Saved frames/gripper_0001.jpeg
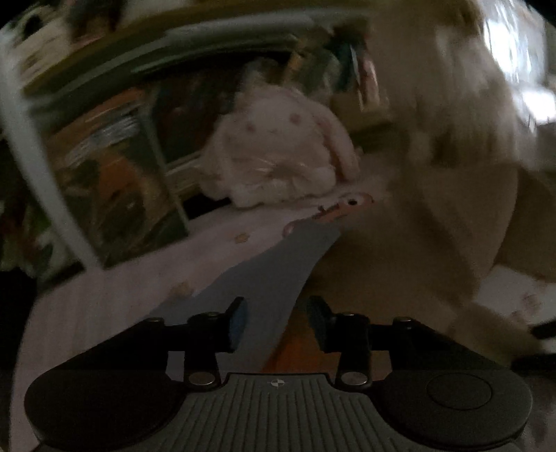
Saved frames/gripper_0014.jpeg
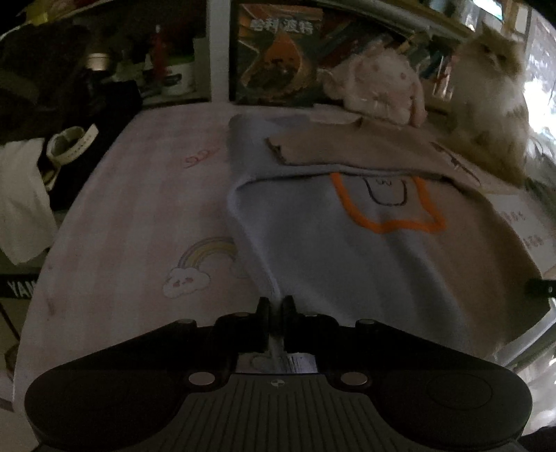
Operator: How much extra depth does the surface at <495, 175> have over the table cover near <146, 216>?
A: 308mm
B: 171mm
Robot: B
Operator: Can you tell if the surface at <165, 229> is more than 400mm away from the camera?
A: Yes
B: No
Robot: B
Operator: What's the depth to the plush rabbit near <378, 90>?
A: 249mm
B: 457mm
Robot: B
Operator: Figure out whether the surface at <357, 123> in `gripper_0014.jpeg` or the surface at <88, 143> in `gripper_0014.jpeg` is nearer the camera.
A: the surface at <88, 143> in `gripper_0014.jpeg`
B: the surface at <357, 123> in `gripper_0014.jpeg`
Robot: A
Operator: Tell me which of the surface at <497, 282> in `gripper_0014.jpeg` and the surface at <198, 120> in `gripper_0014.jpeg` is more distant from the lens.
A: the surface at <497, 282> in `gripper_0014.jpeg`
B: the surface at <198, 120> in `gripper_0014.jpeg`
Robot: B
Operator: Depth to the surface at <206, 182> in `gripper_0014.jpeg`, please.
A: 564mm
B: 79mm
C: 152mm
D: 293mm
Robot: D
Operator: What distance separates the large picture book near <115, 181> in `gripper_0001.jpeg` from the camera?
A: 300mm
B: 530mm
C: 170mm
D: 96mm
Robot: A
